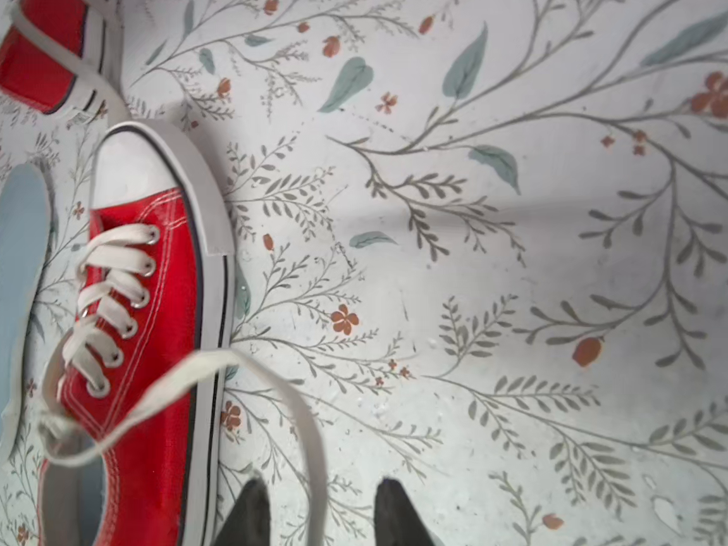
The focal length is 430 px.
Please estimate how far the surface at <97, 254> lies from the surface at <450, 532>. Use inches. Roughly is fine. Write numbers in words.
Eight inches
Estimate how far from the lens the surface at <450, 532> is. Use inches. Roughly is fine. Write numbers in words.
Seven inches
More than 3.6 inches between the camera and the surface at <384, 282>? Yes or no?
Yes
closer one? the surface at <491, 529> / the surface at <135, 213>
The surface at <491, 529>
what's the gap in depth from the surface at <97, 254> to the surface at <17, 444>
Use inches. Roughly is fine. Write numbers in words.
Four inches
